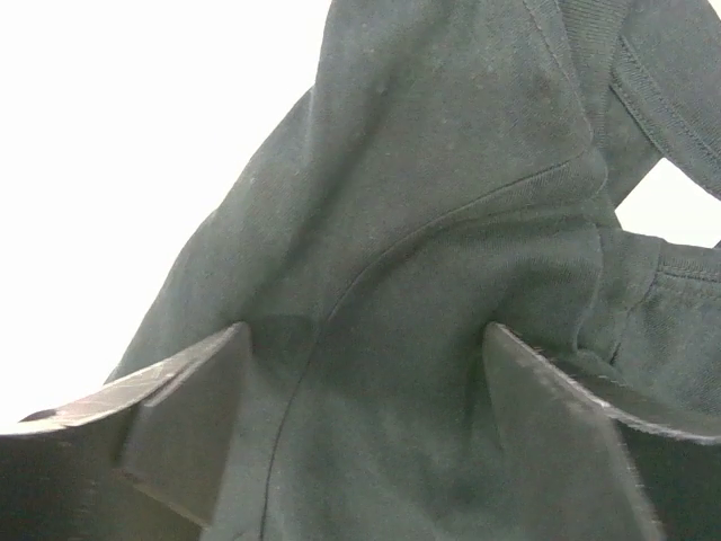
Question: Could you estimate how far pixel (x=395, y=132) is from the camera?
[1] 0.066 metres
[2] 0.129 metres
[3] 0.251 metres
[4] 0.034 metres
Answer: [2]

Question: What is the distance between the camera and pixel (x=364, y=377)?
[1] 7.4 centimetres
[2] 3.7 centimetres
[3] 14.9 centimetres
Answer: [3]

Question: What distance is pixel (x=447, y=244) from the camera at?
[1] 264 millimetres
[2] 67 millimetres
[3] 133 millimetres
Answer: [3]

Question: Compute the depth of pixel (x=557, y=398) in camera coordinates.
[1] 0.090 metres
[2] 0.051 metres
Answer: [1]

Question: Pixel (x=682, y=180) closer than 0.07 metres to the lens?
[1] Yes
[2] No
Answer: [2]

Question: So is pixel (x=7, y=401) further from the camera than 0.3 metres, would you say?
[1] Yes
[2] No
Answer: [2]

